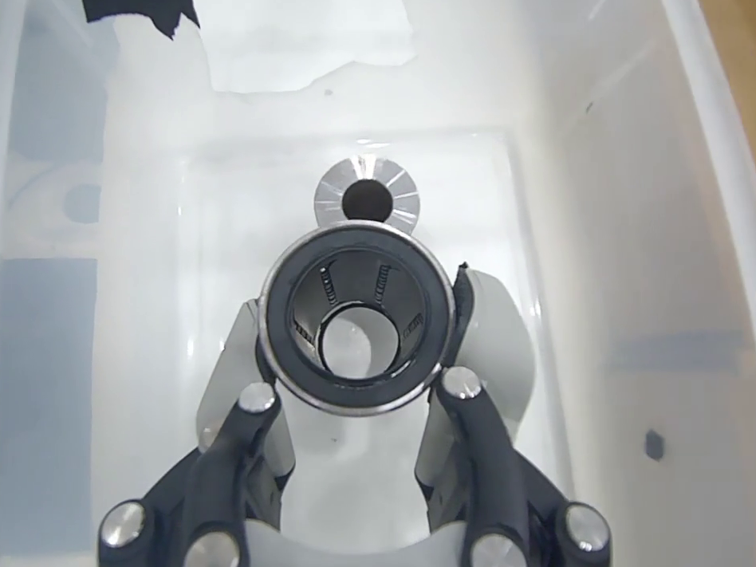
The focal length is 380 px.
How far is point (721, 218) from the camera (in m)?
0.092
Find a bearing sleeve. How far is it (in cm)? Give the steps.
Location: (433, 308)
Opposite edges: (323, 409), (387, 225)
Size in pixels = √((387 - 323)² + (409 - 225)²) = 195 px
Actual size ≈ 5.3 cm
Distance from the camera = focal length × actual size / size in pixels = 380 × 5.3 / 195 = 10.3 cm
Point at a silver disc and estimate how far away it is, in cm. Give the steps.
Location: (366, 199)
Opposite edges: (315, 188), (419, 196)
Size in pixels = √((419 - 315)² + (196 - 188)²) = 104 px
Actual size ≈ 3.7 cm
Distance from the camera = focal length × actual size / size in pixels = 380 × 3.7 / 104 = 13.5 cm
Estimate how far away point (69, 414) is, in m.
0.111
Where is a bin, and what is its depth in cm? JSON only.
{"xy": [714, 214], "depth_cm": 9.4}
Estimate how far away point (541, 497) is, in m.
0.073
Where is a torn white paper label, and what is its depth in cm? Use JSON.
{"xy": [306, 23], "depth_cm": 12.8}
